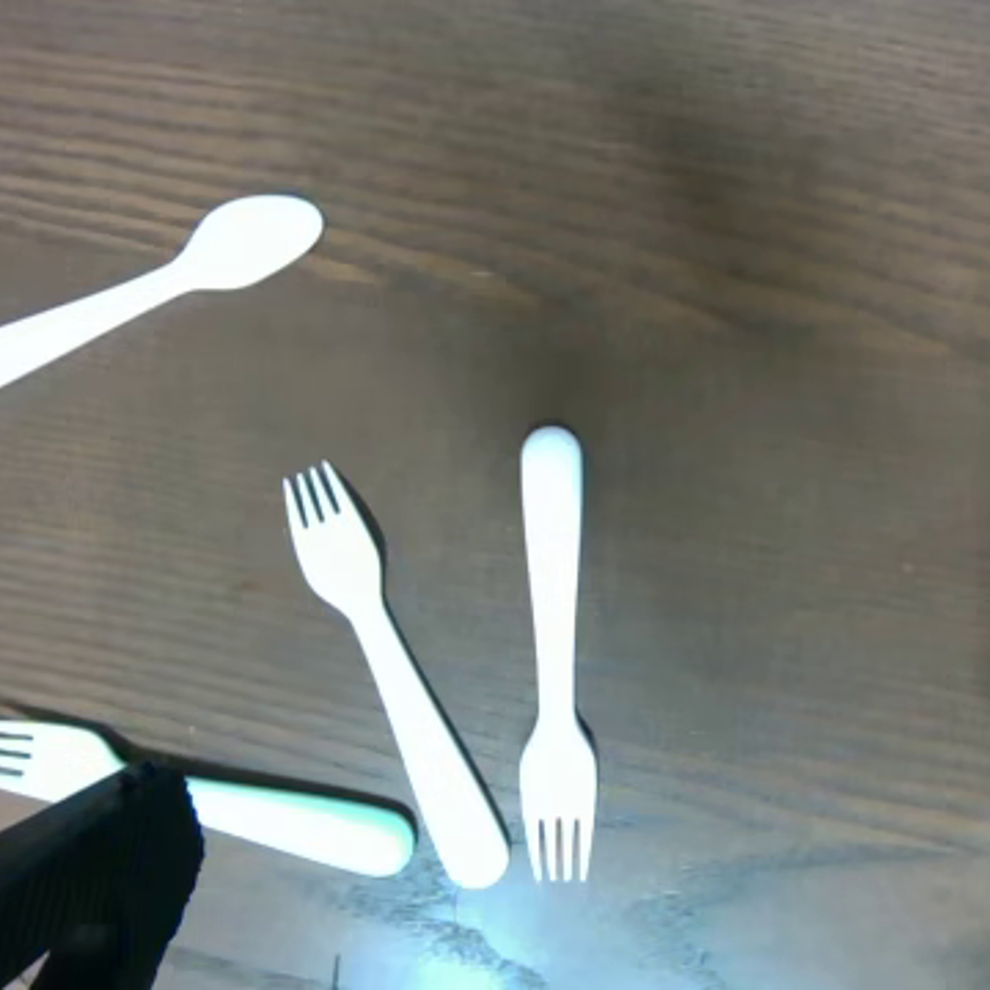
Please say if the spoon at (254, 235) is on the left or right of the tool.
left
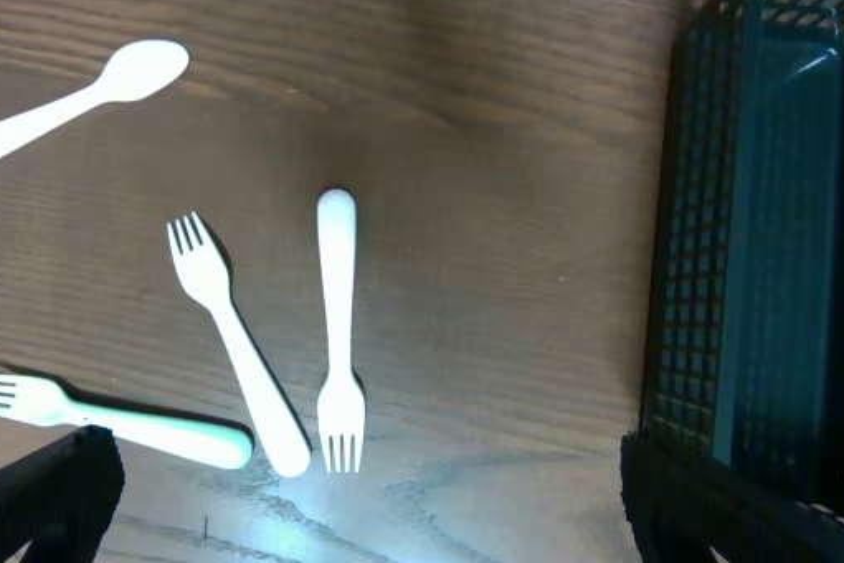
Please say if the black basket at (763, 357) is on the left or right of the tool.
right
